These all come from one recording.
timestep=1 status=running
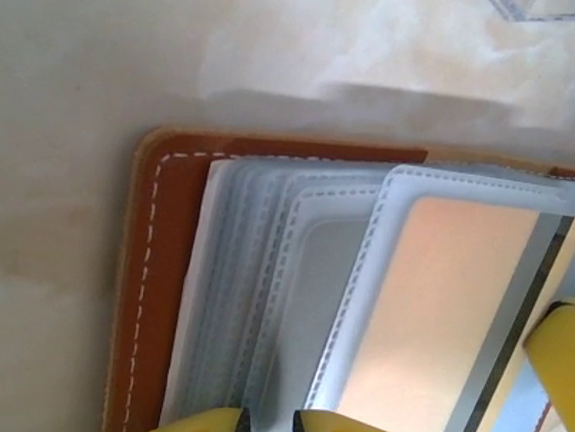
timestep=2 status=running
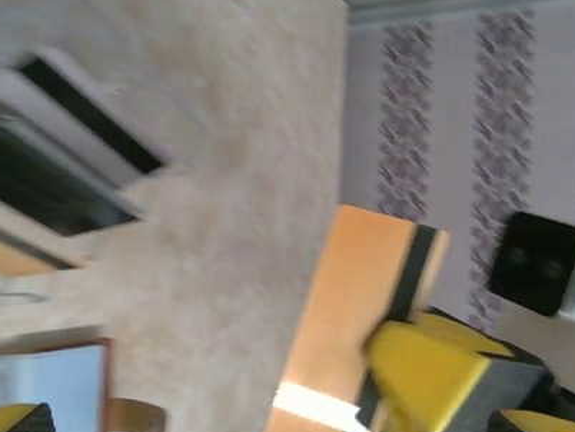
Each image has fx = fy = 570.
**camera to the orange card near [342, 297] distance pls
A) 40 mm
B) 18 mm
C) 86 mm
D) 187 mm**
D)

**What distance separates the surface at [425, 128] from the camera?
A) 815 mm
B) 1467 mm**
A)

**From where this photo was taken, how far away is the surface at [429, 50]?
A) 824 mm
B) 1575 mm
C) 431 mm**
A)

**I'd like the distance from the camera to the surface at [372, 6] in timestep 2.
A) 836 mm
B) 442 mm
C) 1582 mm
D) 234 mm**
A)

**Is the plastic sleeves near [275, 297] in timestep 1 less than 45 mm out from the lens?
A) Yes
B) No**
B)

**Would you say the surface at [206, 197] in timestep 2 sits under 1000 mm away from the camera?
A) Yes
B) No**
A)

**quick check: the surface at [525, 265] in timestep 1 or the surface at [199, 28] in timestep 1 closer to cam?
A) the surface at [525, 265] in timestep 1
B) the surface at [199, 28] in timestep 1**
B)

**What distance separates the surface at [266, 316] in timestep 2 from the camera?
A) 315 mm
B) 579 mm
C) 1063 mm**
B)

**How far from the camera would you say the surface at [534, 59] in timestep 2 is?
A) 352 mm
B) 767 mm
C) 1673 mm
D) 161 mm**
B)

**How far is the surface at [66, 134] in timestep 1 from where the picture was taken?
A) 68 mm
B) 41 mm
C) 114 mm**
A)

